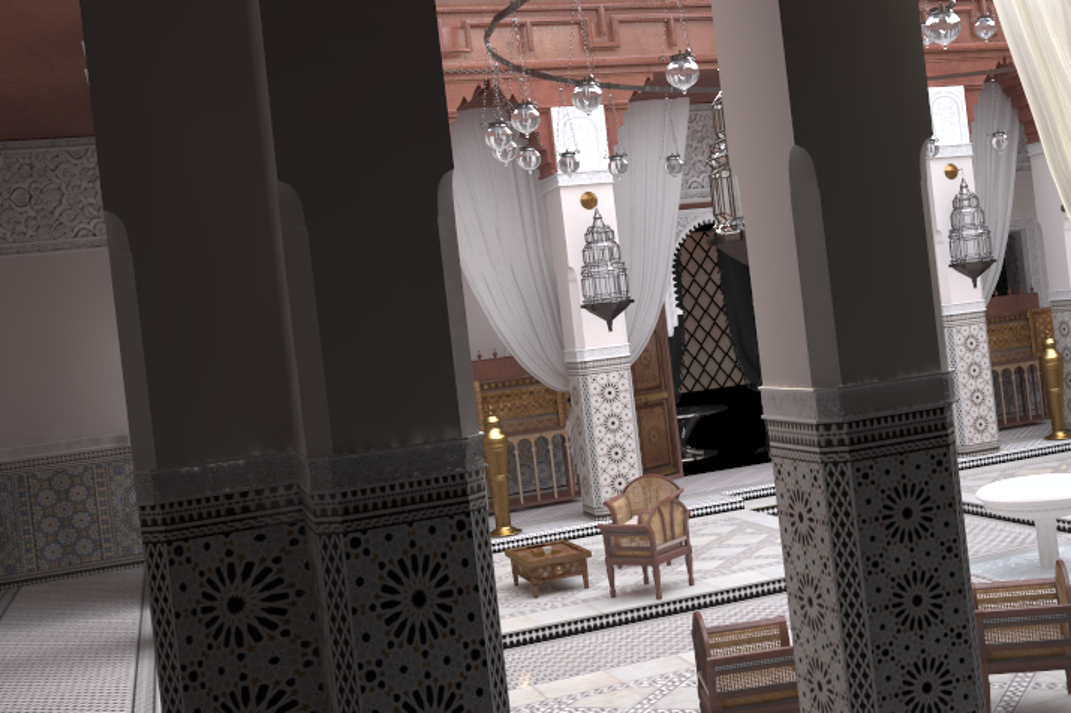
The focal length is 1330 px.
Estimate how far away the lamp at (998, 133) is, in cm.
579.6
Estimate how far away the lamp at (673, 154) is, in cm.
527.9
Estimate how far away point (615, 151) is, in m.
5.002
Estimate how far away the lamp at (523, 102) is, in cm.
358.4
